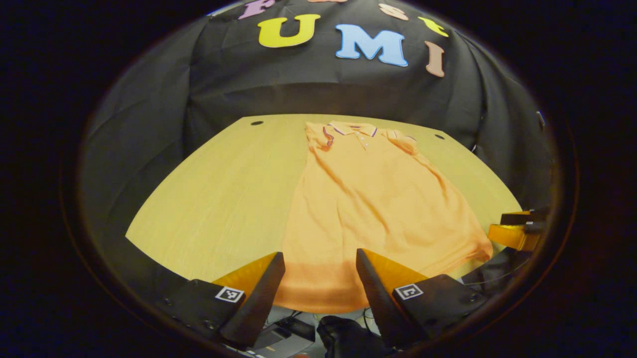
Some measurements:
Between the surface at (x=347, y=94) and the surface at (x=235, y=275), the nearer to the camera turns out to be the surface at (x=235, y=275).
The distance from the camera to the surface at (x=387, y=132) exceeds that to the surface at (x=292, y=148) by 100 millimetres.
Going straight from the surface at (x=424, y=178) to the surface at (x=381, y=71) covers 640 millimetres.
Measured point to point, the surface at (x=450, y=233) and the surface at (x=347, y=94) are 754 millimetres apart.
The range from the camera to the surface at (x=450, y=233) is 198 millimetres.
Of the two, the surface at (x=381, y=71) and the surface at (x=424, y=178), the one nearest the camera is the surface at (x=424, y=178).
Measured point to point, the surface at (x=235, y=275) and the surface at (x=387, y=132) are 612 millimetres apart.
